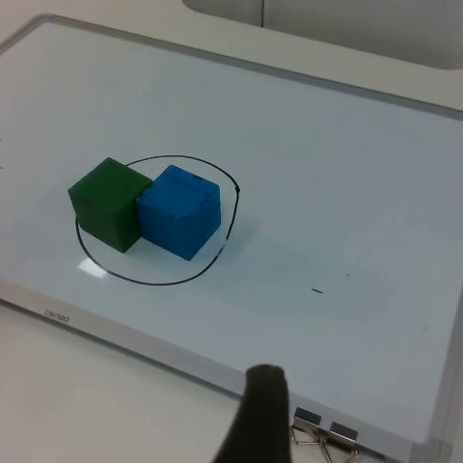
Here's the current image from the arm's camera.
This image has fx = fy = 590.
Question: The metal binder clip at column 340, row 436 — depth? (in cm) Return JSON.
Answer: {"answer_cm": 38.5}

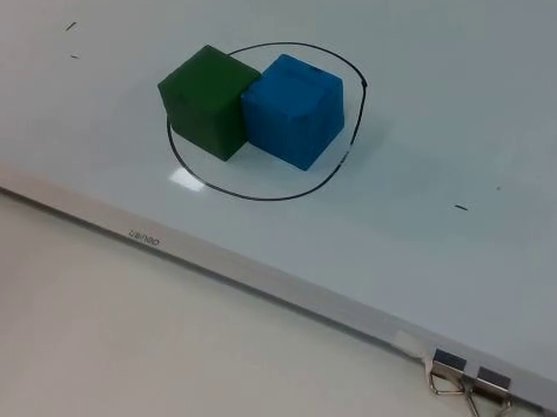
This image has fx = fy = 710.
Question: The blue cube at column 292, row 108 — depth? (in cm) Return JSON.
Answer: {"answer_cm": 45.5}

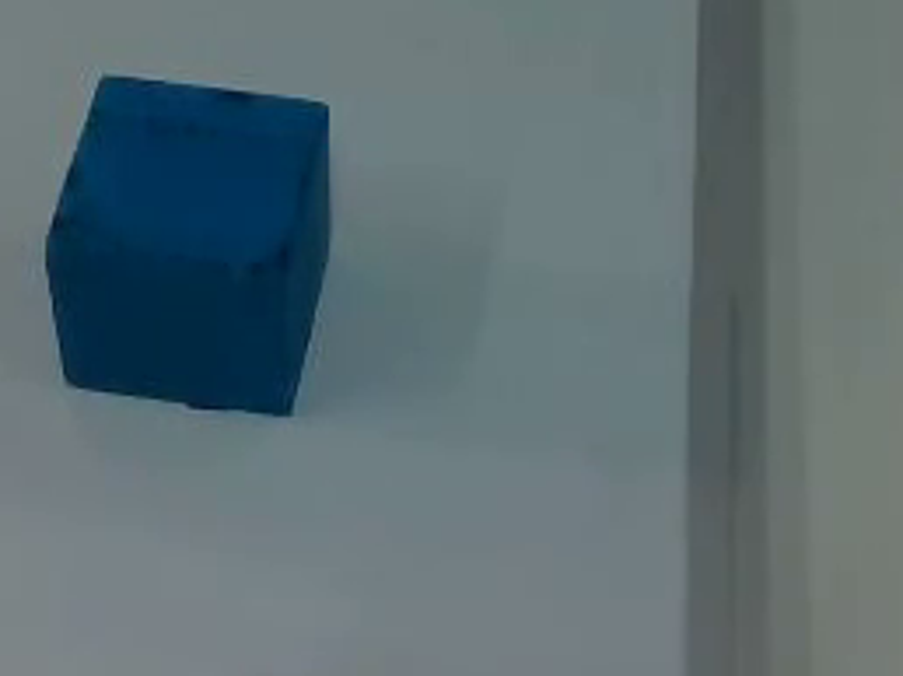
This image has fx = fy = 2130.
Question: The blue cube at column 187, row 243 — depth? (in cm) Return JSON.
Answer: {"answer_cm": 41.8}

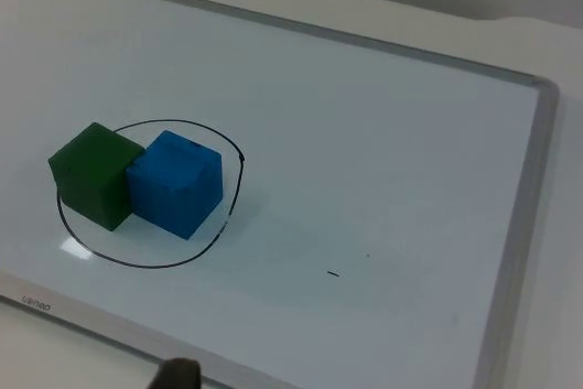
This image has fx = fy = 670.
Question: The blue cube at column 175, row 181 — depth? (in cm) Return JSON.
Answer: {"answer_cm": 45.5}

